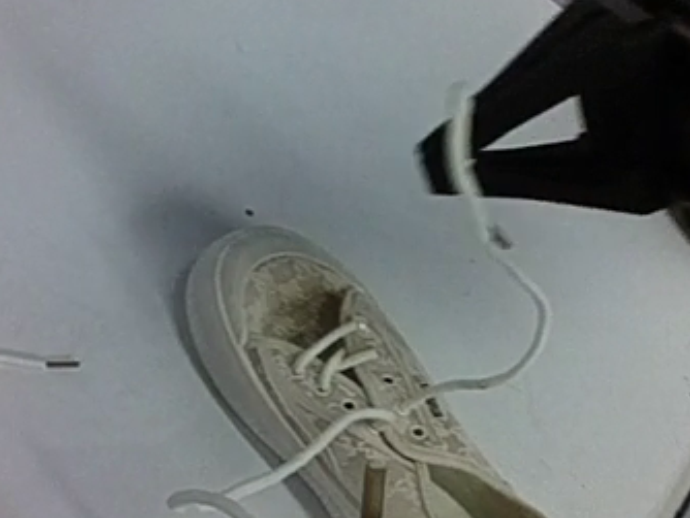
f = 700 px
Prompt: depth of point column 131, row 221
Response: 418 mm.

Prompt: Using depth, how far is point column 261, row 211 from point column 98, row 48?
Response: 185 mm.

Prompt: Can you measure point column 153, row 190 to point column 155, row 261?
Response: 52 mm.

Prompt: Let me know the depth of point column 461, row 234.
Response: 486 mm.

